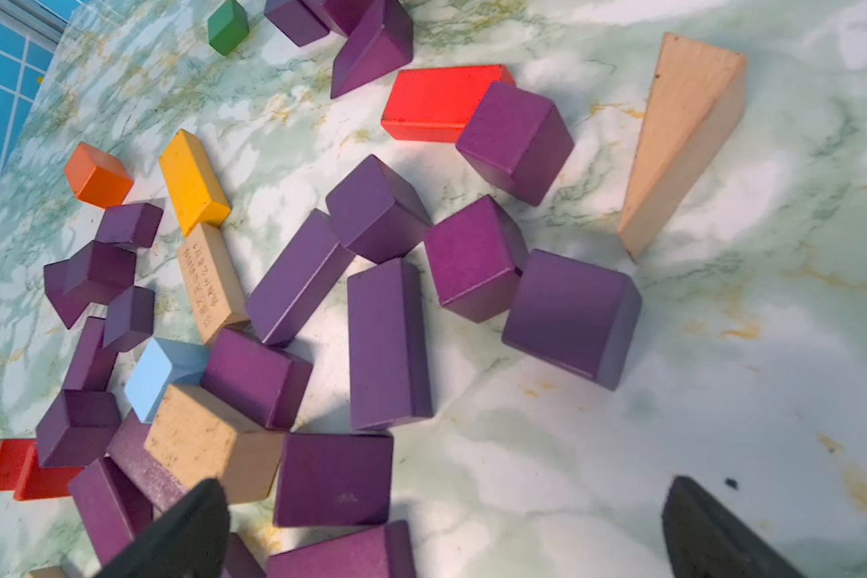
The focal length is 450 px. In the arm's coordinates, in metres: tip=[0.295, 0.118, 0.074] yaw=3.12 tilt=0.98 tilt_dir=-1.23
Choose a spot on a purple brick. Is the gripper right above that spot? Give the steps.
Purple brick: at (388, 326)
Spot straight below the gripper: (530, 491)
Offset right in the image ≈ -0.049 m
Offset up in the image ≈ 0.054 m
Image right, in the arm's axes = (cos(yaw), sin(yaw)) = (cos(3.12), sin(3.12)) = (-1.000, 0.022)
Image up, in the arm's axes = (-sin(yaw), cos(yaw)) = (-0.022, -1.000)
Move = offset right · image right + offset up · image up = -0.049 · (-1.000, 0.022) + 0.054 · (-0.022, -1.000) = (0.048, -0.055) m
Target = tip + move = (0.295, 0.118) + (0.048, -0.055) = (0.343, 0.063) m
Length of the move = √(0.048² + (-0.055)²) = 0.073 m
Lined up (within 0.02 m)? 0.073 ≥ 0.02, so no
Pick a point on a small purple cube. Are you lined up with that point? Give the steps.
Small purple cube: at (374, 203)
Spot straight below the gripper: (530, 491)
Offset right in the image ≈ -0.047 m
Offset up in the image ≈ 0.098 m
Image right, in the arm's axes = (cos(yaw), sin(yaw)) = (cos(3.12), sin(3.12)) = (-1.000, 0.022)
Image up, in the arm's axes = (-sin(yaw), cos(yaw)) = (-0.022, -1.000)
Move = offset right · image right + offset up · image up = -0.047 · (-1.000, 0.022) + 0.098 · (-0.022, -1.000) = (0.045, -0.099) m
Target = tip + move = (0.295, 0.118) + (0.045, -0.099) = (0.340, 0.019) m
Length of the move = √(0.045² + (-0.099)²) = 0.109 m
Lined up (within 0.02 m)? 0.109 ≥ 0.02, so no
